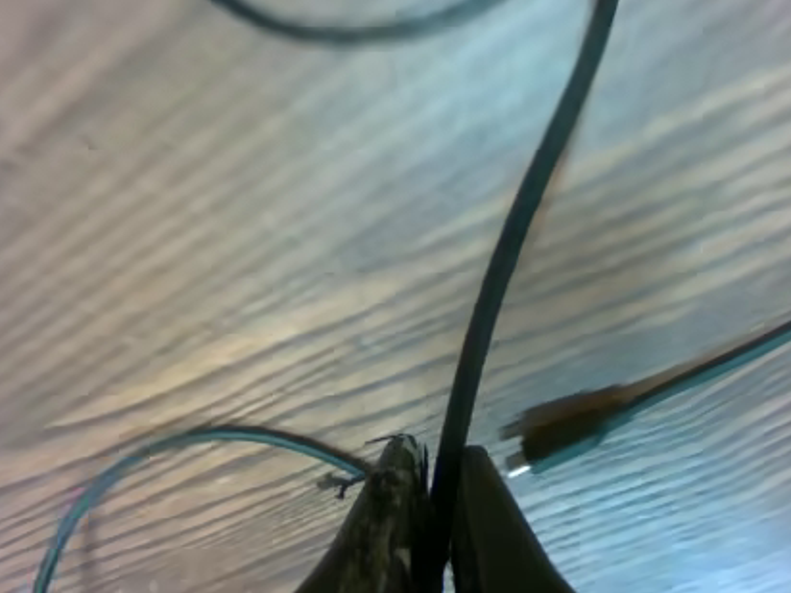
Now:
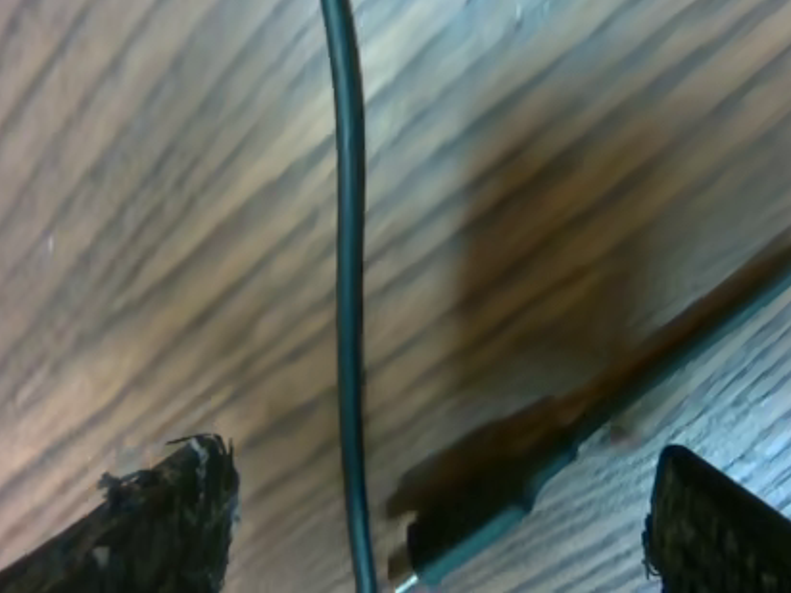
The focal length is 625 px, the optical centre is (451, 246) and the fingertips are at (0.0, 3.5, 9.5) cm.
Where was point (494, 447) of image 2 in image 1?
[581, 405]
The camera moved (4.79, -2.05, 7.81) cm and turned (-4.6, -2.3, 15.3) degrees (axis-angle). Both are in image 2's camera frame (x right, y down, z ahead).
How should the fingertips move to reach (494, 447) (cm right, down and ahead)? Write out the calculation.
Same point in image 1: (581, 405)
Lens distortion: small
Without the rotation = (581, 405) rotated by (4.6, 2.3, -15.3) degrees = (636, 312)
Shift in x = 636 − 494 = 142 px
Pixels from centre = 636 − 451 = 185 px
Depth = (focal length × move right − pixels from centre × move ahead) / shift = (625 × 4.79 − 185 × 7.81) / 142 = (2993.75 − 1444.85) / 142 = 1548.9 / 142 = 10.9 cm
Right of the camera = (x − centre x) × depth / focal length = (494 − 451) × 10.9 / 625 = 0.7 cm
Down from the camera = (y − centre y) × depth / focal length = (447 − 246) × 10.9 / 625 = 3.5 cm
Offset = (right, down, depth) − fingertips = (0.7, 3.5, 10.9) − (0.0, 3.5, 9.5) = (0.7, 0.0, 1.4) cm
Between the fingers? maybe
